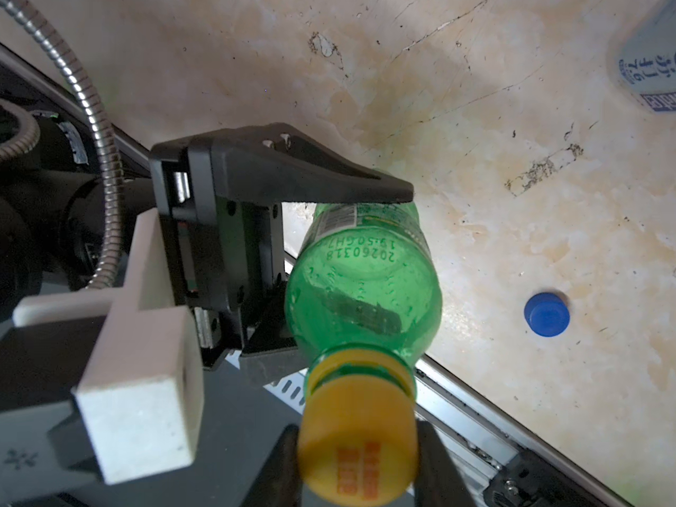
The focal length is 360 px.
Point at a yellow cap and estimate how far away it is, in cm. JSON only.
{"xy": [357, 446], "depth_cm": 7.7}
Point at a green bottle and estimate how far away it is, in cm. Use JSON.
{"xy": [364, 298], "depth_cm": 11.7}
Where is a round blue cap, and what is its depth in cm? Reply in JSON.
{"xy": [547, 316], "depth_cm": 29.0}
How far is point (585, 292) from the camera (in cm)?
29.1
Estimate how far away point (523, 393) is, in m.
0.324
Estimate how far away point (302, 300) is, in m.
0.123
